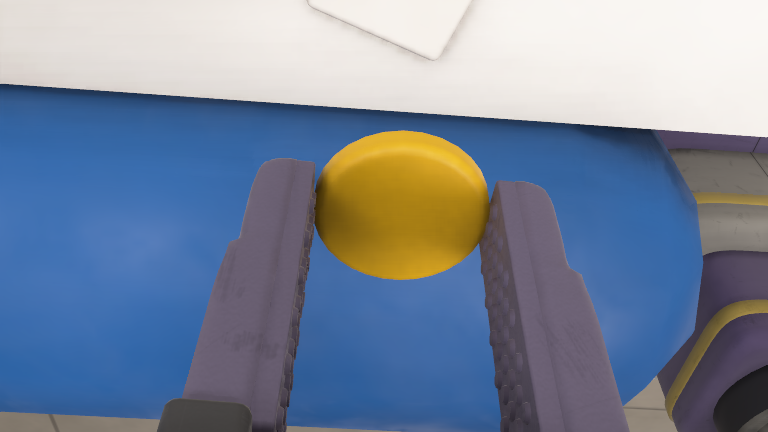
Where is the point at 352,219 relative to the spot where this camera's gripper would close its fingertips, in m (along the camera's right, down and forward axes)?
(-0.009, 0.003, -0.003)

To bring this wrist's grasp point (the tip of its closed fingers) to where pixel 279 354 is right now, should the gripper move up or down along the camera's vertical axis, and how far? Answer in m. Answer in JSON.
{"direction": "down", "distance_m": 0.021}

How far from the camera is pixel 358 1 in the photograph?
220 mm

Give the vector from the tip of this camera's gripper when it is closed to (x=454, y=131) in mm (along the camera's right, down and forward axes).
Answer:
(23, -29, 122)

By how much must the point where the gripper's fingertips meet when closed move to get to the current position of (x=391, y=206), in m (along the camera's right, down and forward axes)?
(-0.002, 0.001, -0.005)

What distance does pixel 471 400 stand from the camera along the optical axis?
9.94 inches

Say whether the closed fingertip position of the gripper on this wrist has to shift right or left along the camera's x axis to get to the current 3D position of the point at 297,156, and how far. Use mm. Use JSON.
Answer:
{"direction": "left", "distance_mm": 34}

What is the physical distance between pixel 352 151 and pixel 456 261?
32 mm

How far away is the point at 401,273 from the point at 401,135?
3.1 cm

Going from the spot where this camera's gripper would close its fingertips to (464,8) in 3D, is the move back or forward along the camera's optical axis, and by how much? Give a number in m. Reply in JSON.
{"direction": "forward", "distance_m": 0.091}

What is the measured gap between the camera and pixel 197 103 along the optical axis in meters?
0.25

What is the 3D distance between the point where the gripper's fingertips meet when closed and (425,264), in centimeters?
1.4

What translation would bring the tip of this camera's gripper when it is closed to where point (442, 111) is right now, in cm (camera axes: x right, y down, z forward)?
(1.9, -3.7, 12.3)

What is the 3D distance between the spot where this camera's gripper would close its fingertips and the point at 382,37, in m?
0.11

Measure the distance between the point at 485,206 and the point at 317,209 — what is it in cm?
3.2

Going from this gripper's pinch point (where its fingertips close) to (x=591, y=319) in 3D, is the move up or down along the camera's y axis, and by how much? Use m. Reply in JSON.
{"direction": "down", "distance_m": 0.018}

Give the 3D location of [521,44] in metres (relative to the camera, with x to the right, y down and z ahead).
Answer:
(0.048, -0.060, 0.235)

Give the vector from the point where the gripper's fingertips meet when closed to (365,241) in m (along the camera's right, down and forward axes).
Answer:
(-0.007, 0.008, 0.000)

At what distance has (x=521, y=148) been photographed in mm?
250

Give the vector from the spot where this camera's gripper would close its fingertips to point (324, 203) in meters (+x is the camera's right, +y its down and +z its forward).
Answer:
(-0.014, 0.000, -0.006)
